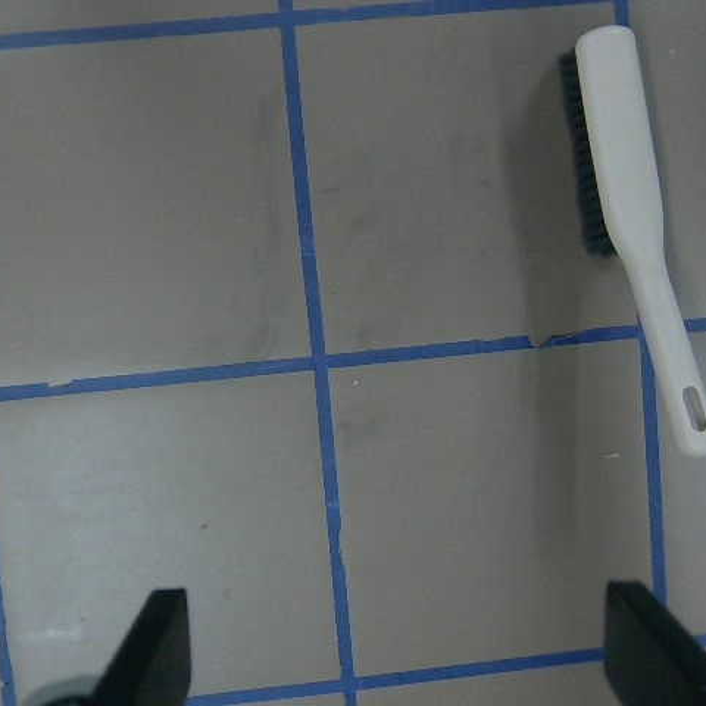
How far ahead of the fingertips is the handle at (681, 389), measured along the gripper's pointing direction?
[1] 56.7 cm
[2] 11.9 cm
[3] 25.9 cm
[3]

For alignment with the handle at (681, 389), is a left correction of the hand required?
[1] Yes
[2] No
[2]

